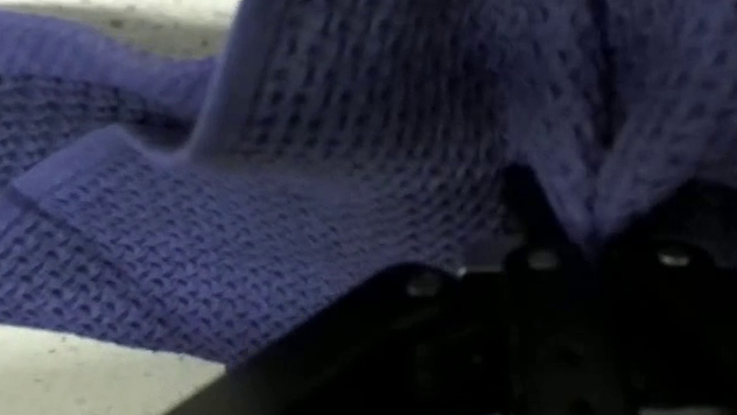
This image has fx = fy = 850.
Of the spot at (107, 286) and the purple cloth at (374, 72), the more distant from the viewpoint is the spot at (107, 286).
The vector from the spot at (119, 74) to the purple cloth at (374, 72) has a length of 5.6cm.
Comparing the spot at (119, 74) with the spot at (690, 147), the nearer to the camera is the spot at (690, 147).
